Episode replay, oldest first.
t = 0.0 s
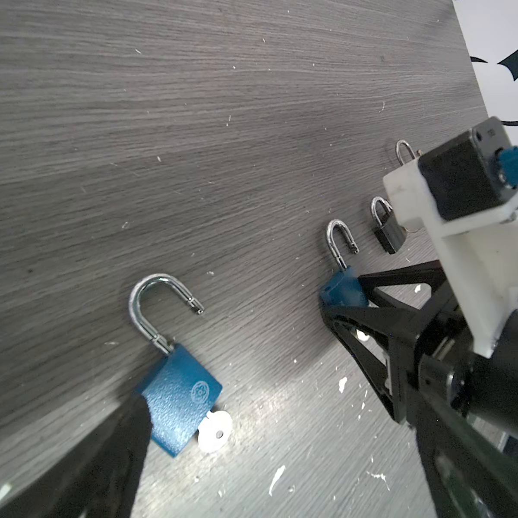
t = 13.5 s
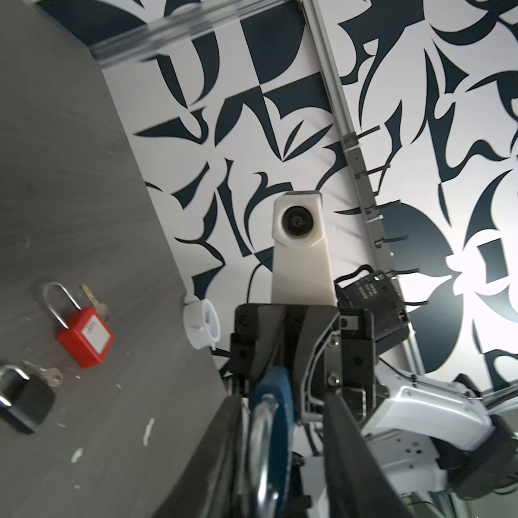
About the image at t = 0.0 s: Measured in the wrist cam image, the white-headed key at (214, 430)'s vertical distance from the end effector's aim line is 7 centimetres down.
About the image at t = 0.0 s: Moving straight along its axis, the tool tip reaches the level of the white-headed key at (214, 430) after 4 centimetres.
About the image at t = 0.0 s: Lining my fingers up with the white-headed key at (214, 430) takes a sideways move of 3 centimetres to the left.
